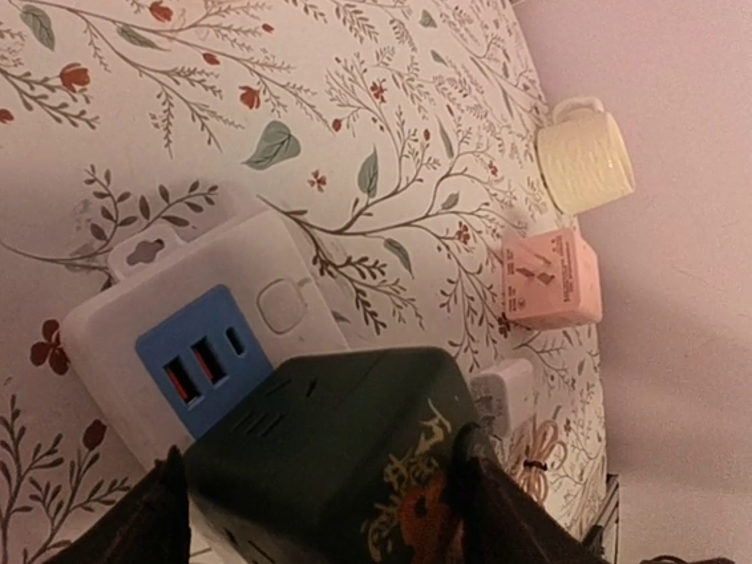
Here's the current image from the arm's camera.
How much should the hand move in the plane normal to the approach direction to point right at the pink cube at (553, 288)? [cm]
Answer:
15.4 cm right; 5.3 cm down
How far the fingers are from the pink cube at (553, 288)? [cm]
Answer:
~24.3 cm
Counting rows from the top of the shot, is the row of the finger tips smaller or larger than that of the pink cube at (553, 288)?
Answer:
larger
